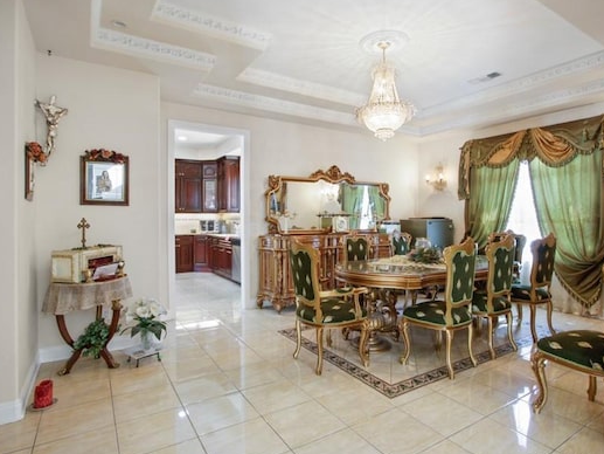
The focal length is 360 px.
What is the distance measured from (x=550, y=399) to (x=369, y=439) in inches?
56.3

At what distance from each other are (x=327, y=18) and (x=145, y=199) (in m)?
2.47

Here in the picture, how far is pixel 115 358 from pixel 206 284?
12.4 feet

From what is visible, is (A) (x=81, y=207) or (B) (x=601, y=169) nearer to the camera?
(A) (x=81, y=207)

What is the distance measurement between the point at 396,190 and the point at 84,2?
538cm

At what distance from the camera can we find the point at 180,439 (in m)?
2.17

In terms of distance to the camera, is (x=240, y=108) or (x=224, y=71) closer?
(x=224, y=71)

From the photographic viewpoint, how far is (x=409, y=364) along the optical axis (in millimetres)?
3166

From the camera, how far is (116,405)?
8.46ft

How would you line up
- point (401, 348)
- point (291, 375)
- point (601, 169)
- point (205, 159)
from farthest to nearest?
point (205, 159) > point (601, 169) > point (401, 348) > point (291, 375)

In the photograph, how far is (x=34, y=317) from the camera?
3.17 metres

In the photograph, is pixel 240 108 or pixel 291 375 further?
pixel 240 108

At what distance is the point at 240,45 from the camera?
11.1 ft

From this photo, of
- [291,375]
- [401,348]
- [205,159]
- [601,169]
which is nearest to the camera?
[291,375]

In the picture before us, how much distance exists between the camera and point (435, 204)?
6722mm

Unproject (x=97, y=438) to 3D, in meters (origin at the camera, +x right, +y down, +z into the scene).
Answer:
(-1.20, 1.24, 2.21)

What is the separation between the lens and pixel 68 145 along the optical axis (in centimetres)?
341

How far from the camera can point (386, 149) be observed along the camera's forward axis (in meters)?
6.60

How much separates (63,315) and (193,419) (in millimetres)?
1593

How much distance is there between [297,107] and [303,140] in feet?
2.04

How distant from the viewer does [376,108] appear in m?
3.62

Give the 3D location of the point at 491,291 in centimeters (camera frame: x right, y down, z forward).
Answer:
(173, 59, 322)

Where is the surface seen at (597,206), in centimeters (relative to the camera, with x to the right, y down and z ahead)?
(378, -26, 443)
